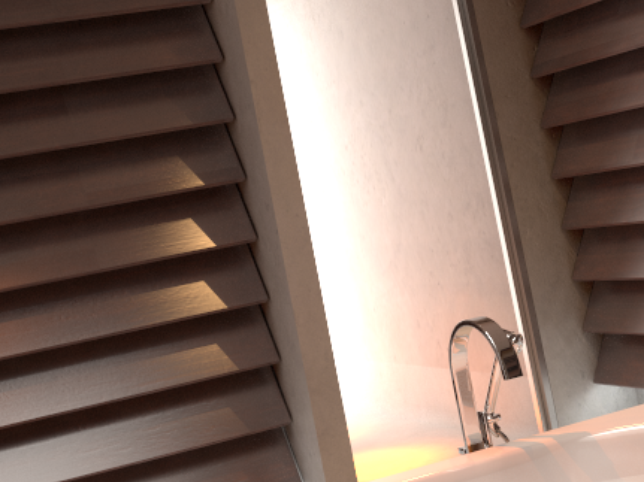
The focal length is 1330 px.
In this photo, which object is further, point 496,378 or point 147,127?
point 147,127

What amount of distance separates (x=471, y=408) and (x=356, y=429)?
6.34 ft

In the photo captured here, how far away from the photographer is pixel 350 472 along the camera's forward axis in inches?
158

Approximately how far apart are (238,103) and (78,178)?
1.77 ft

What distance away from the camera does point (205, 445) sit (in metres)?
4.02

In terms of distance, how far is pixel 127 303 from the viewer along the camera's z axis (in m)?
3.98

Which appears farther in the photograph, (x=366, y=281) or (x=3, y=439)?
(x=366, y=281)

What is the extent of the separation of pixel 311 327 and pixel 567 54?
146 centimetres

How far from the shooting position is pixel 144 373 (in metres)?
3.97

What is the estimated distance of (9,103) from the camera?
12.8 feet

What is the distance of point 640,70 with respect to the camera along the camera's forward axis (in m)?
4.39

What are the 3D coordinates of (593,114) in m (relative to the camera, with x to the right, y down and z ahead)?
(0.93, -0.44, 4.56)

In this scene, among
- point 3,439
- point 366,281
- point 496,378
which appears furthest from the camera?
point 366,281

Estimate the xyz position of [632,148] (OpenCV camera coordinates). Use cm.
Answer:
(104, -31, 446)

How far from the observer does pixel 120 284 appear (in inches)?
158

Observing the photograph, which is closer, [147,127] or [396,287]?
[147,127]

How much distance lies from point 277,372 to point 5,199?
1.00 m

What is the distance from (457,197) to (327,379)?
3.57 feet

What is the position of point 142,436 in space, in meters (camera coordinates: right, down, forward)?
(-0.53, 0.57, 3.97)

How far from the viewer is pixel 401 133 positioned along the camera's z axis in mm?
4710

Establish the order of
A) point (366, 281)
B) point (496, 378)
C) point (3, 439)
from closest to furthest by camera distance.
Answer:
point (496, 378) < point (3, 439) < point (366, 281)

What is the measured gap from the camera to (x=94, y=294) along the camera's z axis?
397cm

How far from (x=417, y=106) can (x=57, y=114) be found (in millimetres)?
1398
